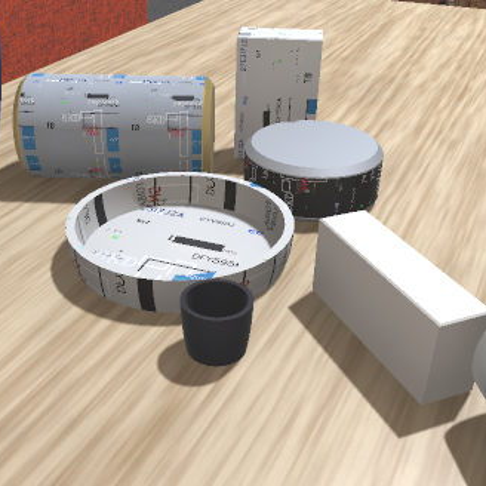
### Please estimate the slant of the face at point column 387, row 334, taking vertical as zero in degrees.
0

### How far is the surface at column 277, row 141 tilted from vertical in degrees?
90

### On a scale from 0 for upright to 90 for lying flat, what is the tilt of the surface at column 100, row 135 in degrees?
12

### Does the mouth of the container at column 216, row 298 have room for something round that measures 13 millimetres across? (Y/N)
Y.

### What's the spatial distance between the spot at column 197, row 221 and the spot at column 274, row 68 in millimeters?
123

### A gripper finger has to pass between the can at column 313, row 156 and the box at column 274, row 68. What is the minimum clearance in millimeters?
5

